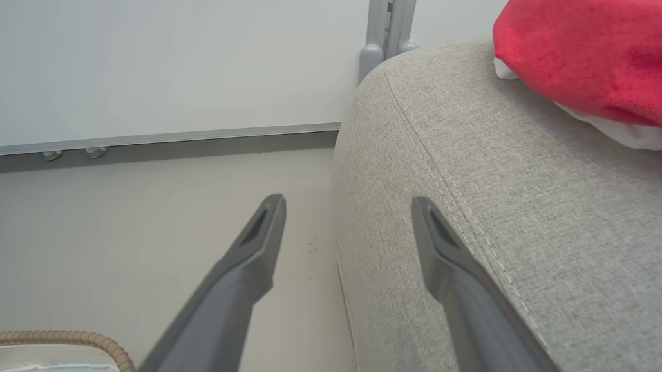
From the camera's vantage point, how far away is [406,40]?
1.804ft

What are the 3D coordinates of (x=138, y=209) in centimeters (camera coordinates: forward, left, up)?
(57.9, 35.0, -4.3)

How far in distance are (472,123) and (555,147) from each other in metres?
0.048

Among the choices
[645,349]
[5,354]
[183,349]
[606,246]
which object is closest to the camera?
[183,349]

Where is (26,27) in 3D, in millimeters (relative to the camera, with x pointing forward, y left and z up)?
(447, 451, 234)

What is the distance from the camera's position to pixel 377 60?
55.1cm

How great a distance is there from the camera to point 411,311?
0.172 meters

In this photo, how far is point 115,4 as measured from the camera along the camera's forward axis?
44.7cm

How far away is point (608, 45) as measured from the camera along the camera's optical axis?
138 mm

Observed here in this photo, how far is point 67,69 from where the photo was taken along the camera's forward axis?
0.499m

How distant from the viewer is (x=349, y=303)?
311 mm

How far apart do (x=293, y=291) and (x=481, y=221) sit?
0.367 meters

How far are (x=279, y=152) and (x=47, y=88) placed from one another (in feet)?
1.354

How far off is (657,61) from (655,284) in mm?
92

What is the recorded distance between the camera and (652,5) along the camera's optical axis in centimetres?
12.7

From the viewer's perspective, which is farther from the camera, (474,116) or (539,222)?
(474,116)

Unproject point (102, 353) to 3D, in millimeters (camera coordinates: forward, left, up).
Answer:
(290, 209, -154)

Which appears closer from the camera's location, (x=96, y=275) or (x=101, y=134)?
(x=96, y=275)

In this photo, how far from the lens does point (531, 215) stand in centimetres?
14.9

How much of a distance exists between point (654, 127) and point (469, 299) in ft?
0.511

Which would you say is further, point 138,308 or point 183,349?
point 138,308

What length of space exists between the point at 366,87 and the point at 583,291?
0.775 feet

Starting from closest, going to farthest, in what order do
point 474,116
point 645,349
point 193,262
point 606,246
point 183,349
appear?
point 183,349 < point 645,349 < point 606,246 < point 474,116 < point 193,262
